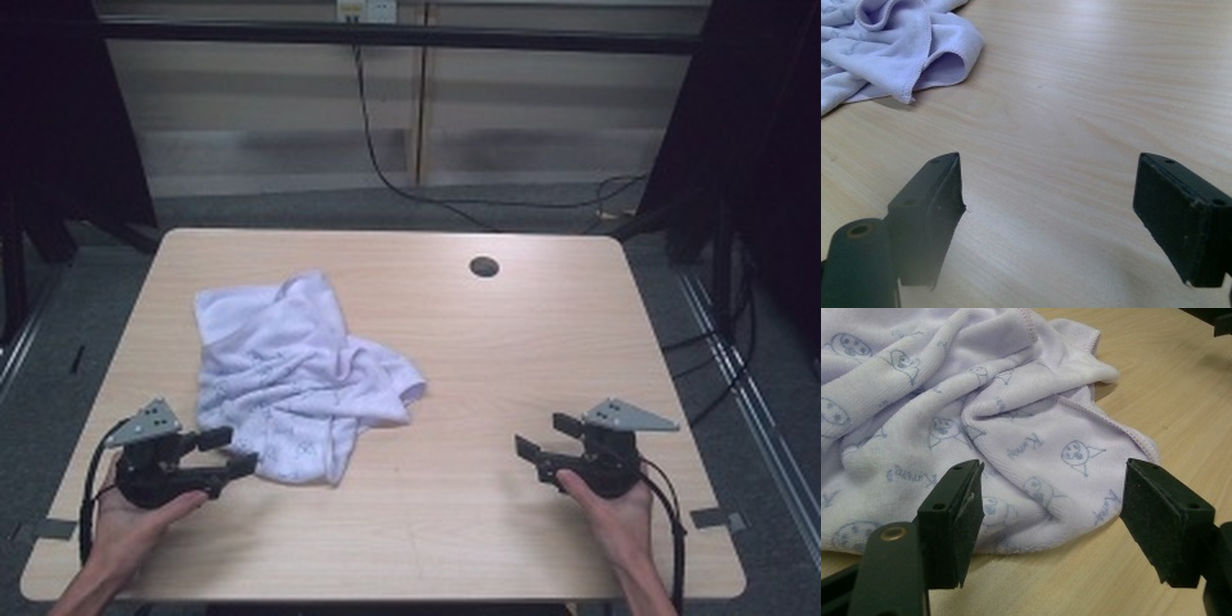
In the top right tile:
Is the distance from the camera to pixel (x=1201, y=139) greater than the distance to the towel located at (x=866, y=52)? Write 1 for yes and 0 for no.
0

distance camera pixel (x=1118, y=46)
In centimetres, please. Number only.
23.8

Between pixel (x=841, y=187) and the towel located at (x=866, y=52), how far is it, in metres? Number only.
0.147

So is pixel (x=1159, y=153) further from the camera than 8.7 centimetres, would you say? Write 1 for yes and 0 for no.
1

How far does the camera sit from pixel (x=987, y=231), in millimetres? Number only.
147

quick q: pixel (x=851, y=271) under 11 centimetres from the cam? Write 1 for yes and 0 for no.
1

